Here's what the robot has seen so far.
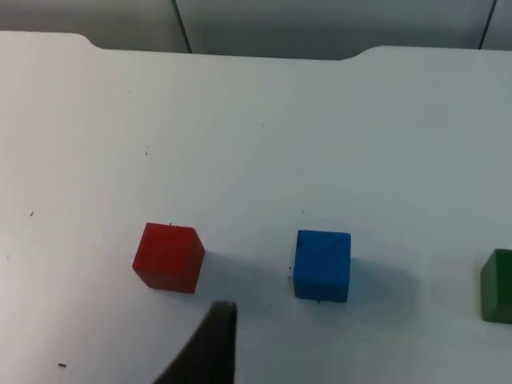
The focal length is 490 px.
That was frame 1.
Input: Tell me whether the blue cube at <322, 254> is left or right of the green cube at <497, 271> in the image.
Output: left
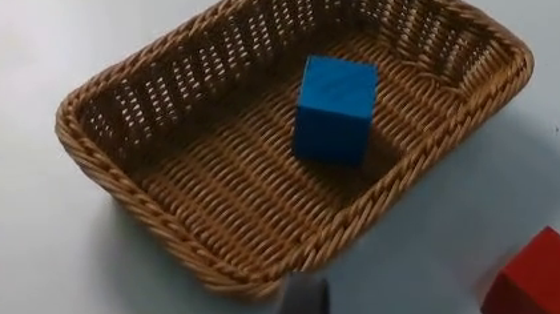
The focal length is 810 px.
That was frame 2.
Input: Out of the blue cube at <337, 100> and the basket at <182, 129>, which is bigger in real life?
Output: the basket
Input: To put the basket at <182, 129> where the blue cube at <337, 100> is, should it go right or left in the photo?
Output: right
